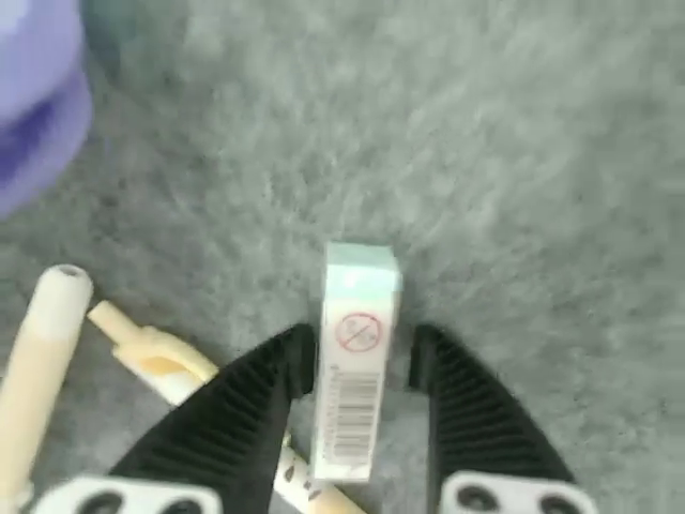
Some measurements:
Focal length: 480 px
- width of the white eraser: 1.5 cm.
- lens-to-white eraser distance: 12.1 cm.
